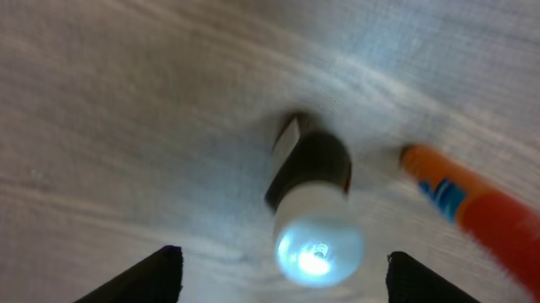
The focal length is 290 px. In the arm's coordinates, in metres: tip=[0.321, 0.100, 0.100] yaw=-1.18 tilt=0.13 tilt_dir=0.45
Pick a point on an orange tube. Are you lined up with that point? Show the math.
Orange tube: pixel (522, 238)
Where the gripper would land: (281, 262)
Offset right in the picture ~ 0.085 m
Offset up in the picture ~ 0.005 m
Picture right, in the arm's axes = (cos(yaw), sin(yaw)) = (cos(-1.18), sin(-1.18)) = (0.381, -0.925)
Picture up, in the arm's axes = (-sin(yaw), cos(yaw)) = (0.925, 0.381)
Move = offset right * picture right + offset up * picture up = 0.085 * (0.381, -0.925) + 0.005 * (0.925, 0.381) = (0.037, -0.077) m
Target = tip + move = (0.321, 0.100) + (0.037, -0.077) = (0.358, 0.023) m
Length of the move = sqrt(0.037**2 + (-0.077)**2) = 0.085 m
Lined up (within 0.02 m)? 0.085 >= 0.02, so no
